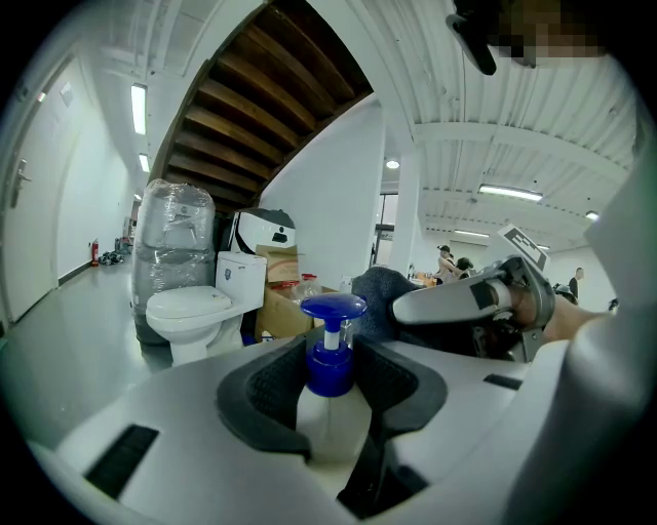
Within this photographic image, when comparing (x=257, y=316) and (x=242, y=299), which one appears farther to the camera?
(x=257, y=316)

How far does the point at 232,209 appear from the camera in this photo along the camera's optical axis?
6.797ft

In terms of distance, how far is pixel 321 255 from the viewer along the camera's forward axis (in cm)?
139.2

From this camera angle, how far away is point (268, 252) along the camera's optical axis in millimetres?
1027

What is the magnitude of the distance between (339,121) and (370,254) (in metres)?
1.56

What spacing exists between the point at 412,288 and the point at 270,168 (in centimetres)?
219.9

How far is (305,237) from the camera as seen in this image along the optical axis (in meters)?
1.50

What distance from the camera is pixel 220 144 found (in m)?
1.20

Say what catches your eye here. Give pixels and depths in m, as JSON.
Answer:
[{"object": "plastic soap dispenser", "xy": [331, 355], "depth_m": 0.094}]

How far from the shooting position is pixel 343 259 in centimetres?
128.6

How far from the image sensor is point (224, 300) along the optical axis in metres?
0.72

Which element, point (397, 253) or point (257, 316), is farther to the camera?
point (397, 253)

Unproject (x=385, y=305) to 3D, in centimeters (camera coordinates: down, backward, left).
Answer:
(3.4, -11.4, -4.4)

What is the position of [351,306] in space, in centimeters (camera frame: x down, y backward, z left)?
(2.8, -9.4, -1.5)

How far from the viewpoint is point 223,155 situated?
1277 mm

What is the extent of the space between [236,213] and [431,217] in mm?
4942

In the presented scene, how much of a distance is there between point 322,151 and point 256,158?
80.2cm

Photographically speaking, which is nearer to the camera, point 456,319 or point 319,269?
point 456,319
